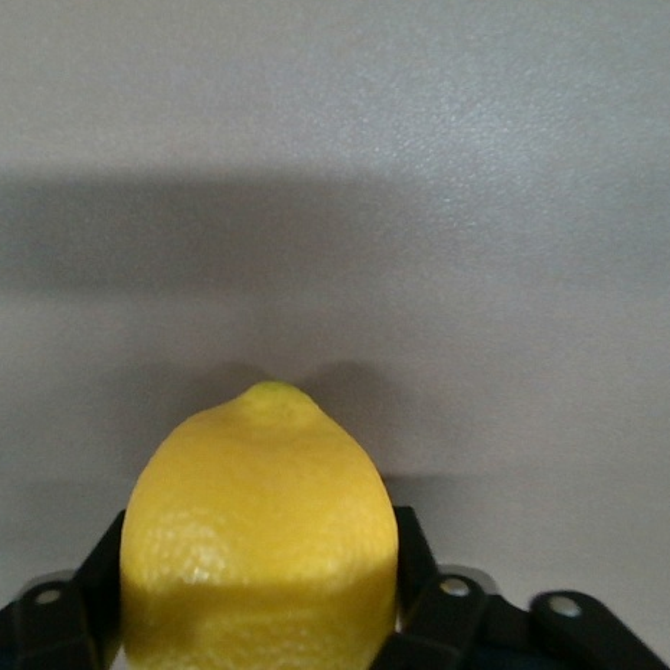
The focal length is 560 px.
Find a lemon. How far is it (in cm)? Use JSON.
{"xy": [260, 541], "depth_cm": 11.3}
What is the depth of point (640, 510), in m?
0.164
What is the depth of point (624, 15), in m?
0.131
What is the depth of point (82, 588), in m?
0.116
